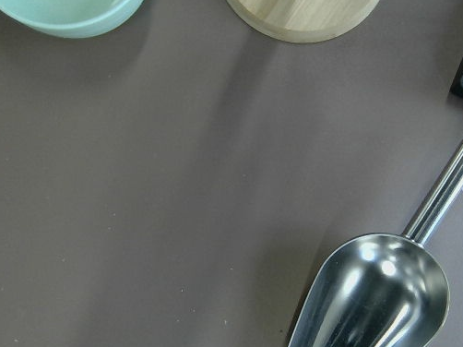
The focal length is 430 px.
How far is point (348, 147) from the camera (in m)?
0.358
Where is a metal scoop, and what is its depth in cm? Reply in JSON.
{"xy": [375, 306], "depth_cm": 33.2}
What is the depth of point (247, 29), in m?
0.364
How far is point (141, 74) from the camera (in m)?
0.359
